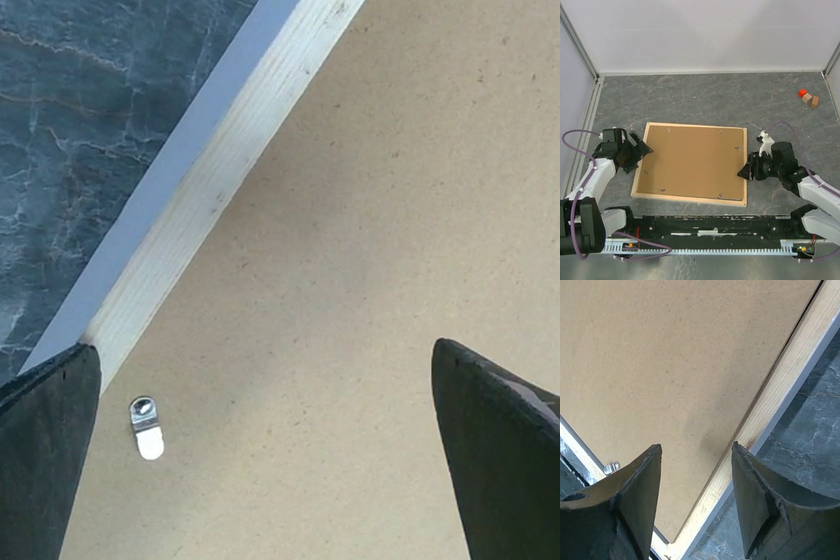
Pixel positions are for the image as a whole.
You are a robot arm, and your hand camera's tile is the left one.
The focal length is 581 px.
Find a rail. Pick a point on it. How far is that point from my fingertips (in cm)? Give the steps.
Where the fingertips would meet: pixel (261, 352), depth ≈ 14.9 cm
Rail: pixel (228, 180), depth ≈ 16.0 cm
Ahead = object depth − fingertip depth = 16.0 − 14.9 = 1.1 cm
Right of the fingertips ≈ -0.9 cm
Down from the fingertips ≈ -4.6 cm
Distance = √(ahead² + right² + down²) = √(1.1² + (-0.9)² + (-4.6)²) = 4.8 cm
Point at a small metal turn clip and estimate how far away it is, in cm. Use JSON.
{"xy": [147, 427], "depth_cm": 18.0}
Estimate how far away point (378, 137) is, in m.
0.18
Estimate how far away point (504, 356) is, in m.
0.27
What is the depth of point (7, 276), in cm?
15.3
